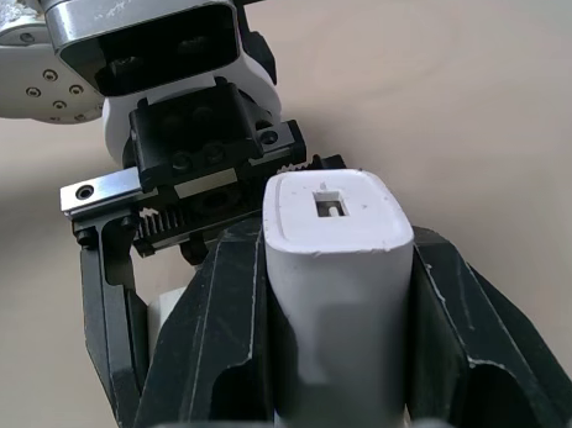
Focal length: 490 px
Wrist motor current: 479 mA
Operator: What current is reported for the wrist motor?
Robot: The reported wrist motor current is 479 mA.
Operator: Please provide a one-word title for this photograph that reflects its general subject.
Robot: Robotics
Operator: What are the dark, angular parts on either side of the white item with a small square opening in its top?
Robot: They are the fingers of a gripper.
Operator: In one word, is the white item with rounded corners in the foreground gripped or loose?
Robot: Gripped
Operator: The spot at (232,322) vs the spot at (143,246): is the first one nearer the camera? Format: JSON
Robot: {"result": true}
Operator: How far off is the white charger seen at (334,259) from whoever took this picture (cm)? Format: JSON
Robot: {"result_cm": 6.7}
